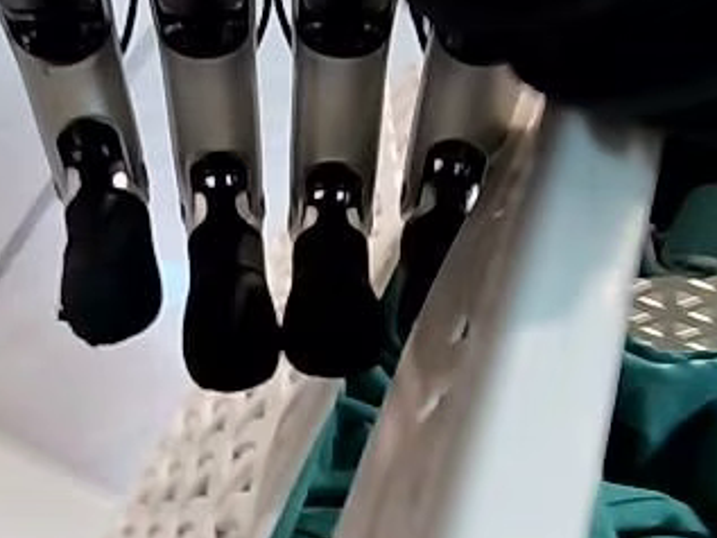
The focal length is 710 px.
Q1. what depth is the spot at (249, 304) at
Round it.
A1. 0.12 m.

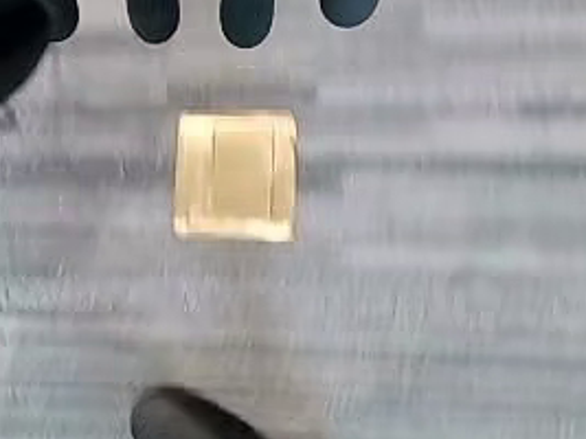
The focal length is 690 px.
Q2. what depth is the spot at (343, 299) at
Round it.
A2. 0.60 m.

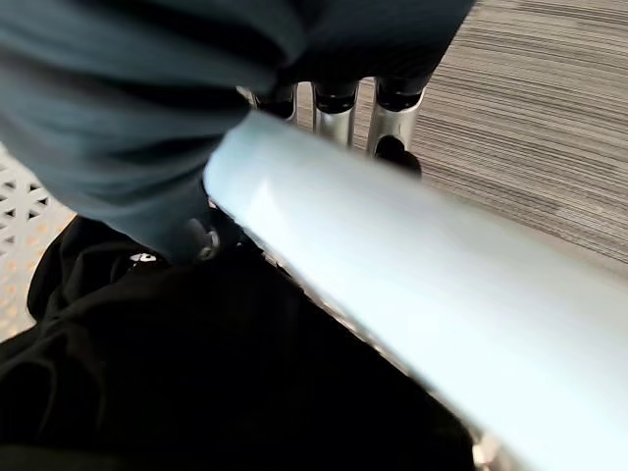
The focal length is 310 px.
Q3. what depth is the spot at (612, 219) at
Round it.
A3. 0.52 m.

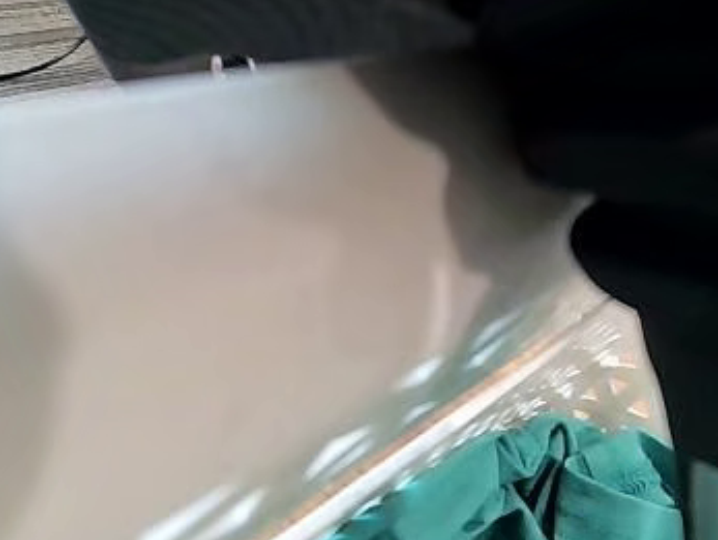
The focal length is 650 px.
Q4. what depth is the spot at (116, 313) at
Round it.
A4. 0.05 m.

